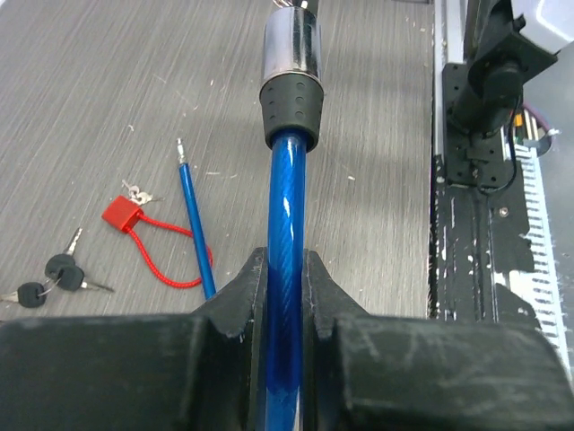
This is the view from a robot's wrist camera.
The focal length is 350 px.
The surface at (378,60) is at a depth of 51.7 centimeters.
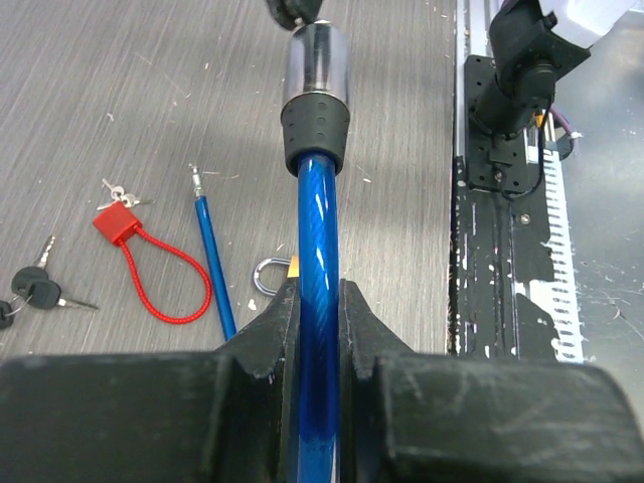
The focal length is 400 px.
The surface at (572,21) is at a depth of 32.2 centimeters.
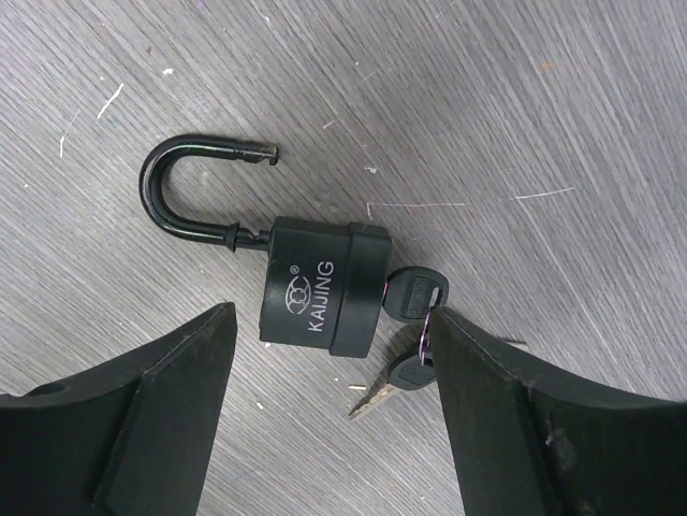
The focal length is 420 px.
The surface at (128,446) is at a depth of 7.5 centimeters.
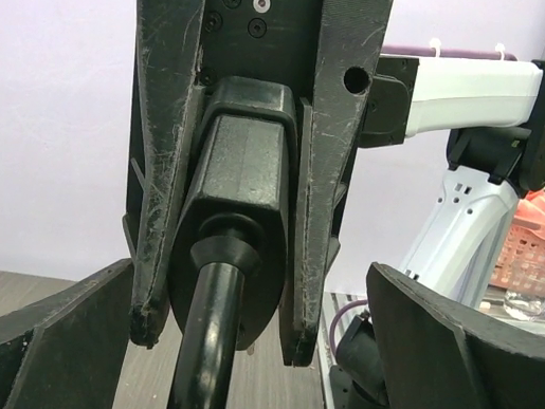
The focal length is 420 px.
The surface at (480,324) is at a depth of 8.9 centimeters.
